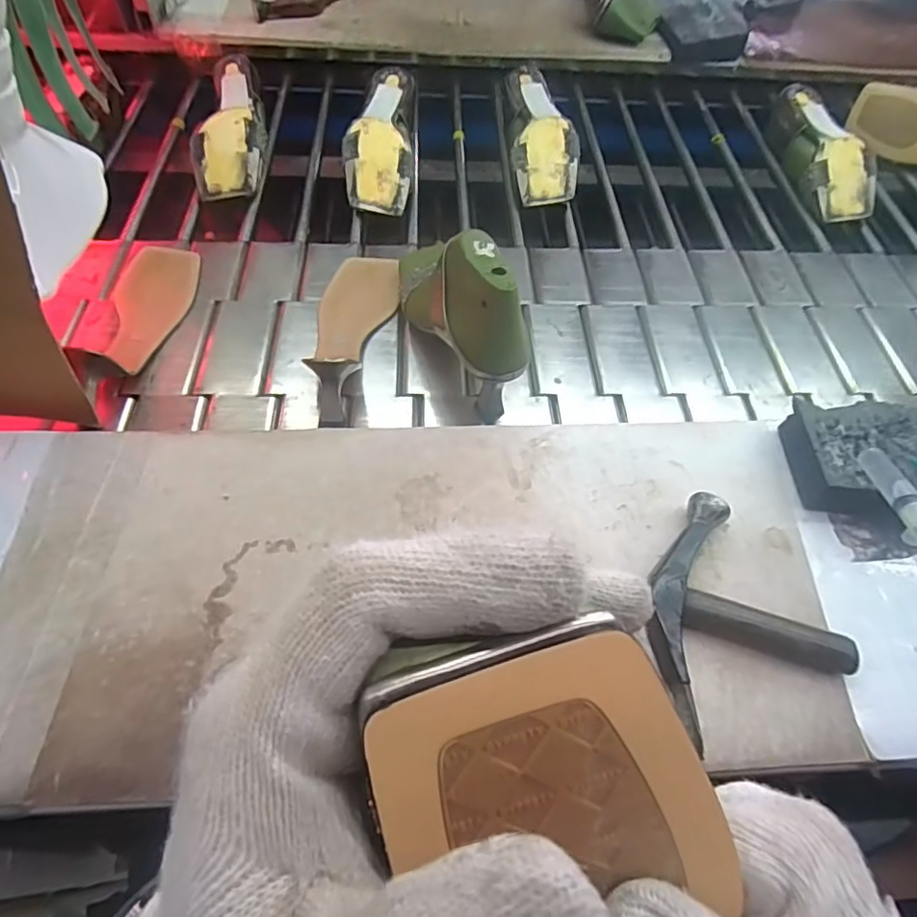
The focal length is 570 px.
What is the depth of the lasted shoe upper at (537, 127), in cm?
75.3
